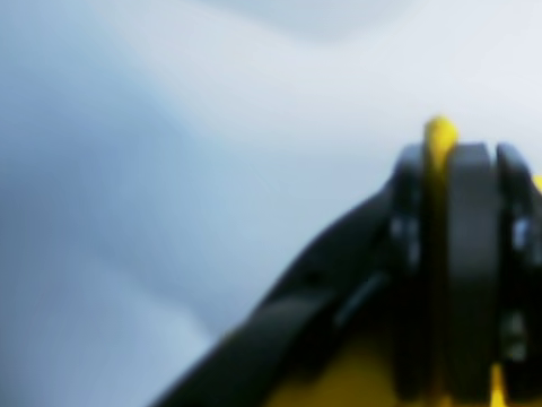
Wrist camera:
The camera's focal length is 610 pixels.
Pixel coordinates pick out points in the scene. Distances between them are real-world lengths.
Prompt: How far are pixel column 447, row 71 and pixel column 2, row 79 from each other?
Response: 19.3 centimetres

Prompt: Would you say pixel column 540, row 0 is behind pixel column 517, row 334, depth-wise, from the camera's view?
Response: yes

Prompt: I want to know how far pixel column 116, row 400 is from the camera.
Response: 25.8 centimetres

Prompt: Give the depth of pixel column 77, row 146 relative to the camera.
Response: 28.9 centimetres

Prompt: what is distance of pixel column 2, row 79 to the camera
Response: 30.8 centimetres

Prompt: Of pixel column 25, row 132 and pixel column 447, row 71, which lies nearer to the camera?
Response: pixel column 447, row 71

